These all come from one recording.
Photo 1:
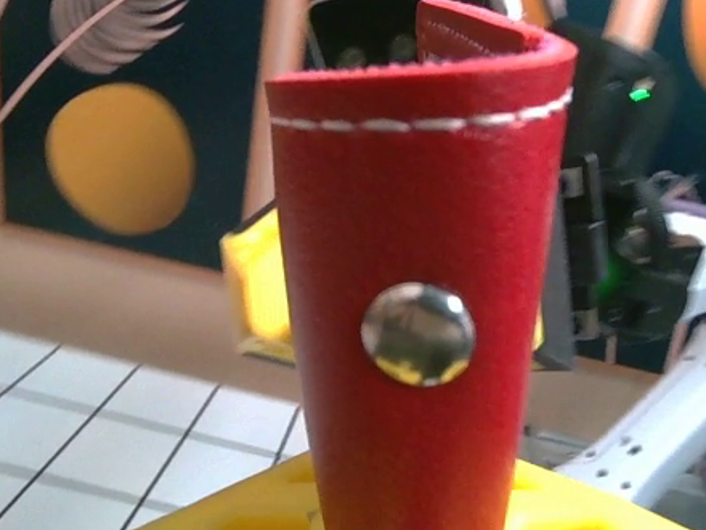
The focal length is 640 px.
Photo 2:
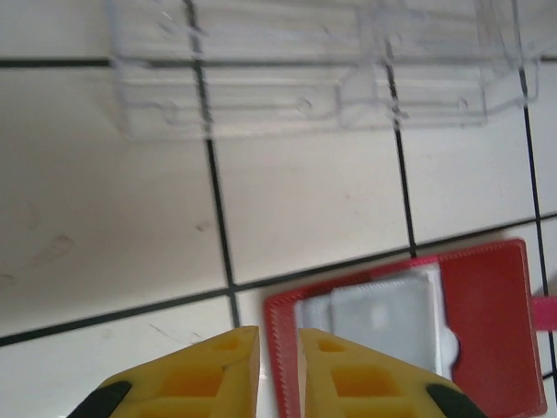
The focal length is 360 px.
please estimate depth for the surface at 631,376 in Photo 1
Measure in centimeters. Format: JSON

{"answer_cm": 74.2}

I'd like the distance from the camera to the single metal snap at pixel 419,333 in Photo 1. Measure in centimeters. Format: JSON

{"answer_cm": 4.7}

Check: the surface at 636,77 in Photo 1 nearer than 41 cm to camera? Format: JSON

{"answer": true}

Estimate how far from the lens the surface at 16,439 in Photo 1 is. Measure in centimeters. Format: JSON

{"answer_cm": 64.6}

